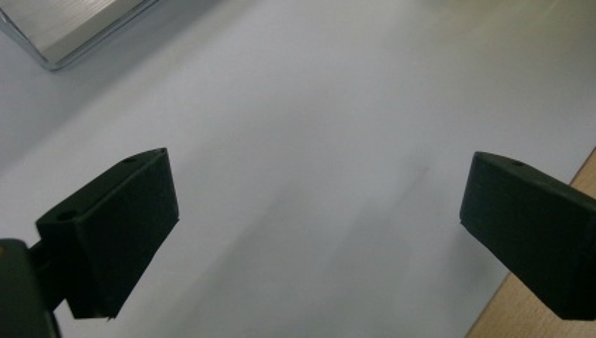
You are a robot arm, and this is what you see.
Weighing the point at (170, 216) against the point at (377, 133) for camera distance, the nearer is the point at (170, 216).
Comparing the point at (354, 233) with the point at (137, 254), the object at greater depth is the point at (354, 233).
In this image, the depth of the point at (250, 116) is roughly 155 mm.
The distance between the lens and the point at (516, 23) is 160 mm.
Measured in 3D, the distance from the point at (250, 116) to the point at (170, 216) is 76 mm.
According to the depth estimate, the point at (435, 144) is 136 mm from the camera.
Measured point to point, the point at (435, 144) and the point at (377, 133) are 26 mm apart.
